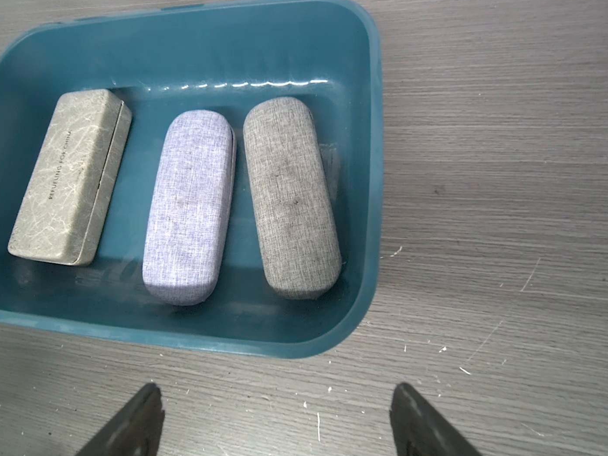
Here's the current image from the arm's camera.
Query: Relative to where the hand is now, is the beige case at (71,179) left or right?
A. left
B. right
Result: A
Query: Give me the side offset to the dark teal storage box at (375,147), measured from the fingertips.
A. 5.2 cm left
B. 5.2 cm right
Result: B
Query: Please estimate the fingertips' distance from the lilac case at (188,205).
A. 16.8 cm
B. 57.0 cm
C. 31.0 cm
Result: A
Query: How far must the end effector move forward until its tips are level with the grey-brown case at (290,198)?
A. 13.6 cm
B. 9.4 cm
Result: A
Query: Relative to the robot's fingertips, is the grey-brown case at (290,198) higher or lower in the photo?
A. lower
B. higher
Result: B
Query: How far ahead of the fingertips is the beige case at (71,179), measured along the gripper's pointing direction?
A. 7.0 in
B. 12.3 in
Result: A
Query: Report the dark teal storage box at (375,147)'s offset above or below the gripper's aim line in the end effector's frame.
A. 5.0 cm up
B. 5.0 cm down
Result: A
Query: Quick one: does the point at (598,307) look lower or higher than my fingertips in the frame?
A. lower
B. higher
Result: B
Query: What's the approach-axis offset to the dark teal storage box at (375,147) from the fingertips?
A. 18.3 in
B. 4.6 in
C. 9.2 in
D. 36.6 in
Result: B
